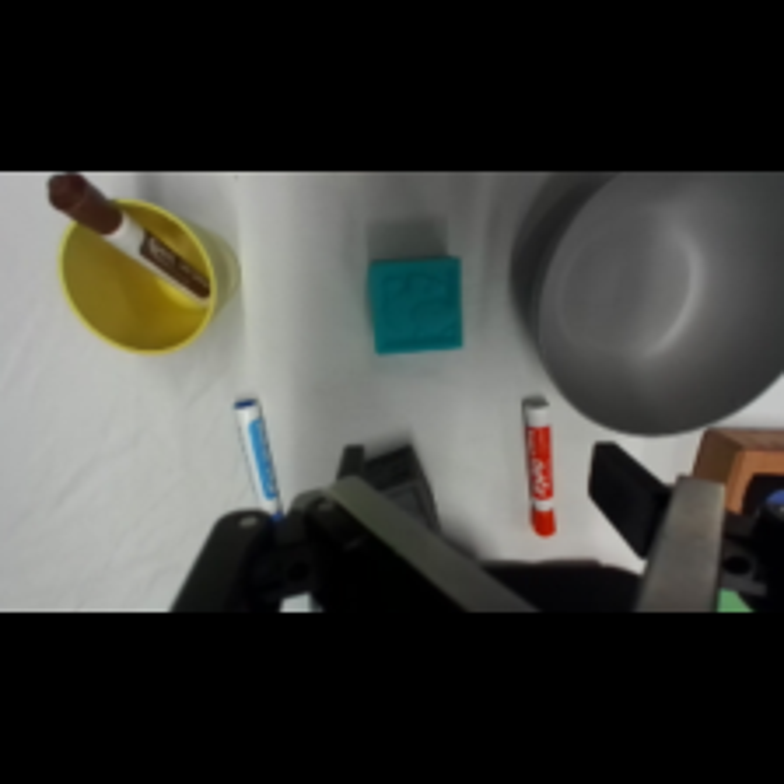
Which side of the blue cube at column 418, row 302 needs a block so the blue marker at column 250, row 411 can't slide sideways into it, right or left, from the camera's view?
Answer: Left
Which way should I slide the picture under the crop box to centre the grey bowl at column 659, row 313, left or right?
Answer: Left
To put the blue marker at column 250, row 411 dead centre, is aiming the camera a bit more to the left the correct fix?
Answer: Yes
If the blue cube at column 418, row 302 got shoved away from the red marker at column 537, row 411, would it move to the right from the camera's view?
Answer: No
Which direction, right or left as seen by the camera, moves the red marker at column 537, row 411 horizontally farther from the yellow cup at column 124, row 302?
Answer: Right
